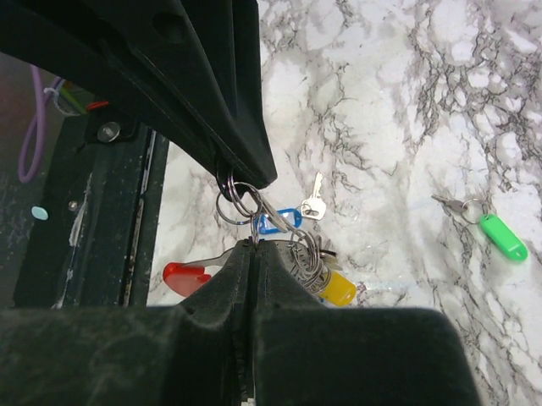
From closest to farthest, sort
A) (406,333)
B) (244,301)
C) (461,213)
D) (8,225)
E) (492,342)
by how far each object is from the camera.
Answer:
(406,333) → (244,301) → (492,342) → (461,213) → (8,225)

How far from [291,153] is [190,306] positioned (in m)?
0.303

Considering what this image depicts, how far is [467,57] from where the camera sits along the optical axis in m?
0.378

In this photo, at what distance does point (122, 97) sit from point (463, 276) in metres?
0.299

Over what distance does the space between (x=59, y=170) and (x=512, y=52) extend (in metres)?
0.553

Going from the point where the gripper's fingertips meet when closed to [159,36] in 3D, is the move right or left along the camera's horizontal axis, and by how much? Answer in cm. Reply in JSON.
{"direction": "left", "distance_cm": 2.4}

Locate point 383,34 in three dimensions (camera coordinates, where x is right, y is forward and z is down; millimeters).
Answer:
(137, 411, -214)

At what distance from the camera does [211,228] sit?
0.347 meters

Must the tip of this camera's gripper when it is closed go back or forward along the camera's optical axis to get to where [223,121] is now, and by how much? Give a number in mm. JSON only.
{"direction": "back", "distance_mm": 34}

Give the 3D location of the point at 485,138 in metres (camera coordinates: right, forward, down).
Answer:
(0.217, 0.336, -0.069)

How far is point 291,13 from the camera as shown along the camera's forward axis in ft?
1.484

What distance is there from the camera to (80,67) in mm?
93

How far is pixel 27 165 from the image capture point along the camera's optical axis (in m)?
0.422

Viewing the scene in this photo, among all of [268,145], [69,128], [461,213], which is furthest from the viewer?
[69,128]

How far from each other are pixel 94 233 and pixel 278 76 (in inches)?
11.22

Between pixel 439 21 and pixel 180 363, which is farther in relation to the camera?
pixel 439 21

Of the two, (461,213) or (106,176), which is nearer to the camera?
(461,213)

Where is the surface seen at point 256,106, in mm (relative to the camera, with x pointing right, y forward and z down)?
(-8, 144, -43)

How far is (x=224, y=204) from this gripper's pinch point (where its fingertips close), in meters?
0.213

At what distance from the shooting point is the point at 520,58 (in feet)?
1.199

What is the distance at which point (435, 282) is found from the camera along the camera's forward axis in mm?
291

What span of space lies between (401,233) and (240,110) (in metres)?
0.232

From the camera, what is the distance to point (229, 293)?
86 millimetres

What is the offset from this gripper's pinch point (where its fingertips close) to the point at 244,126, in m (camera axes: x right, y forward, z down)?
(-0.006, -0.016, -0.051)

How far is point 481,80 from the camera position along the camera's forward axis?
0.362 meters

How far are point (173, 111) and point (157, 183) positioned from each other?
0.957ft

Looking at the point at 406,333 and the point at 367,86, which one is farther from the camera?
the point at 367,86
